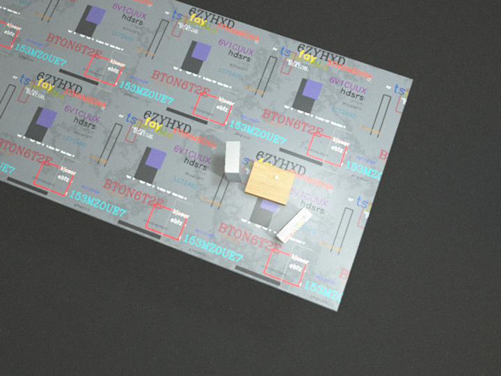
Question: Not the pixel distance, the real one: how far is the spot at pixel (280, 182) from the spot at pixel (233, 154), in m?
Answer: Approximately 0.127 m.

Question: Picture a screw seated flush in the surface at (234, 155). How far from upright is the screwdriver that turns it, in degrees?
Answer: Approximately 0 degrees.

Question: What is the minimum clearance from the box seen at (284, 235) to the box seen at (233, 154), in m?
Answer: Approximately 0.131 m.

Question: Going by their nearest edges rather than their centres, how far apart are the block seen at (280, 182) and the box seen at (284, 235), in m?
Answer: Approximately 0.029 m.

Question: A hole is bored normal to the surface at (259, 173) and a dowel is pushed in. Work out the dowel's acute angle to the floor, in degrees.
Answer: Approximately 90 degrees.

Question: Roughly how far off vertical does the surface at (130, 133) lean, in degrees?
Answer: Approximately 90 degrees.

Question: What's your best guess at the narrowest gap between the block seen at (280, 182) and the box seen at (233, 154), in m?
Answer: Approximately 0.015 m.

